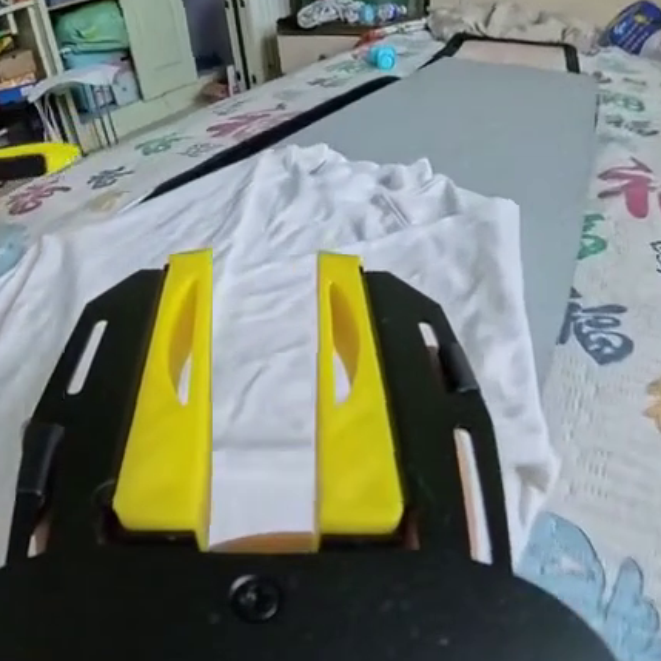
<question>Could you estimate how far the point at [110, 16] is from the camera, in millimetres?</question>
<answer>Around 1626 millimetres</answer>
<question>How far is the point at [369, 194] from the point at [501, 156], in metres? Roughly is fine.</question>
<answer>Around 0.21 metres</answer>
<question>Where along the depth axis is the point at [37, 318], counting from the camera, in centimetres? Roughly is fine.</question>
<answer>Around 33 centimetres</answer>
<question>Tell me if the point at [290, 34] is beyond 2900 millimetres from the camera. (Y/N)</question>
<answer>N</answer>
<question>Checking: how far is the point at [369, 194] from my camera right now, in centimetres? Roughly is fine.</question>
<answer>Around 47 centimetres</answer>
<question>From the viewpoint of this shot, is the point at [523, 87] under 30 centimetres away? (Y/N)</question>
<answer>N</answer>
